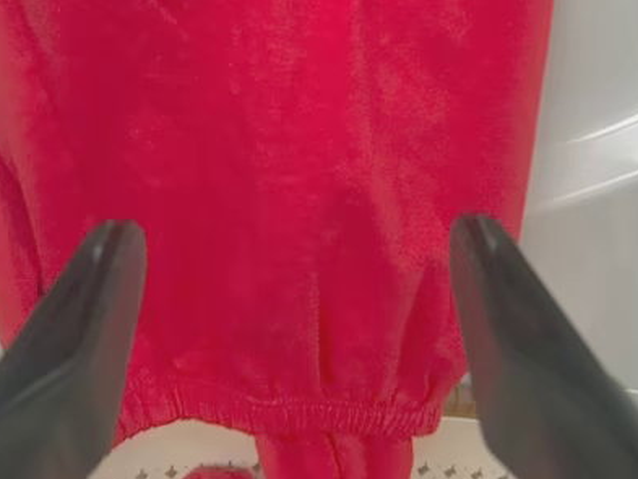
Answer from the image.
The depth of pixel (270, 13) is 17.2 cm.
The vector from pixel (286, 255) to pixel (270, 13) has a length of 6.5 cm.
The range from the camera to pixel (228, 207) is 20.1 cm.
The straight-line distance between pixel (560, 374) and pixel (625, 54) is 17.8 cm.
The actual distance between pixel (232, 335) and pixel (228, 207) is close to 4.6 cm.
